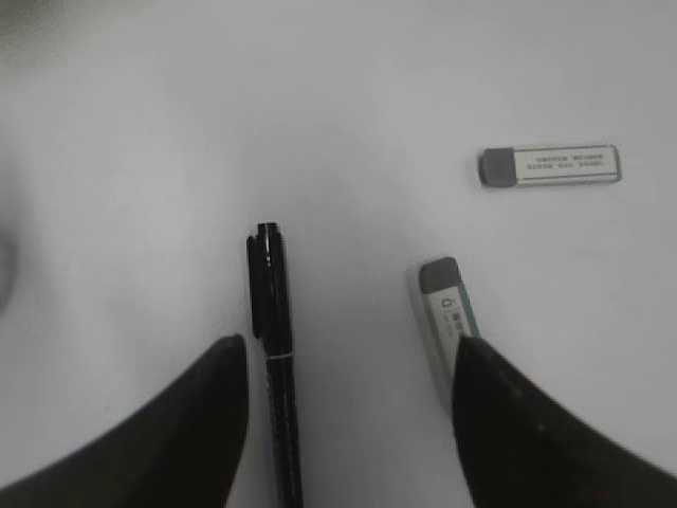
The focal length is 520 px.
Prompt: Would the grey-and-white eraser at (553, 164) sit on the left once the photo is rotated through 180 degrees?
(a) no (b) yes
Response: b

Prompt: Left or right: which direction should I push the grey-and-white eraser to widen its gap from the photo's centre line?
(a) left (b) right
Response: b

